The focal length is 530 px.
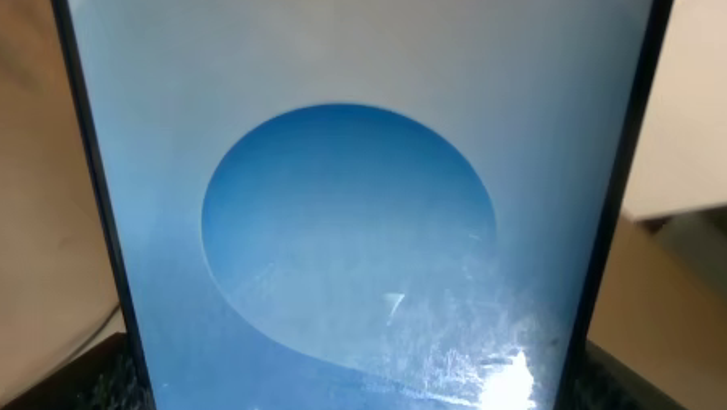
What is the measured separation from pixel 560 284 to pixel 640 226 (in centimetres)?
95.1

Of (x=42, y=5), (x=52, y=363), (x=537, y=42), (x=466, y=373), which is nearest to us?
(x=537, y=42)

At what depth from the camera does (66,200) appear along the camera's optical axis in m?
0.288

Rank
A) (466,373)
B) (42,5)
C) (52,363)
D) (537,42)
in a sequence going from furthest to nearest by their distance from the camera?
(52,363) → (42,5) → (466,373) → (537,42)

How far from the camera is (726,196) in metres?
0.619

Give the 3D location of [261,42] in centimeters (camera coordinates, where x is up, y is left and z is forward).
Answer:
(2.1, 1.3, 6.5)

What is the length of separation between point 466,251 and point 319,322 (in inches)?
1.01

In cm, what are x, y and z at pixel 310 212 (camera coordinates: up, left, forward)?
(-0.1, 0.8, 7.5)

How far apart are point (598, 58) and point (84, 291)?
0.416 metres

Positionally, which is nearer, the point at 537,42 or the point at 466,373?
the point at 537,42

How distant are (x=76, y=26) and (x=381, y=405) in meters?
0.074

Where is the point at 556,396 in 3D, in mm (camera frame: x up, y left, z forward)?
(-32, -32, 89)

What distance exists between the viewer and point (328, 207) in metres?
0.075

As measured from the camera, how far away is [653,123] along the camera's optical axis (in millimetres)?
614

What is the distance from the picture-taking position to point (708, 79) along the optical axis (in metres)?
0.471

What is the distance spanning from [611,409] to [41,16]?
8.46 inches

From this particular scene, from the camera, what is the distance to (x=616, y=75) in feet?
0.216

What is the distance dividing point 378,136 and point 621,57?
3.2 centimetres

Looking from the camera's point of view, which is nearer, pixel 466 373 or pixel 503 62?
pixel 503 62

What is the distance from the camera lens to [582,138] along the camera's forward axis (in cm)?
7.0

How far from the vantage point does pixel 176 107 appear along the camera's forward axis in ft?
0.227

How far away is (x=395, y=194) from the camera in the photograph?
0.074m

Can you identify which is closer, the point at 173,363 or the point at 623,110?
the point at 623,110
